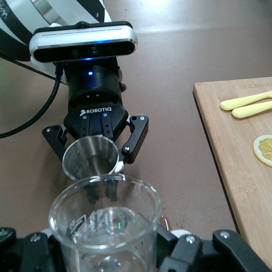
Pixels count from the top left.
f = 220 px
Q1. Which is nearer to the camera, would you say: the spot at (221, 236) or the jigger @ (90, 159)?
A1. the spot at (221, 236)

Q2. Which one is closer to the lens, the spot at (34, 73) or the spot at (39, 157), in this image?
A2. the spot at (39, 157)

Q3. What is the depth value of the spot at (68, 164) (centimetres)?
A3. 20.3 centimeters

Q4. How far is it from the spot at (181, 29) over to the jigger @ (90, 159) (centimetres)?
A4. 57.8 centimeters

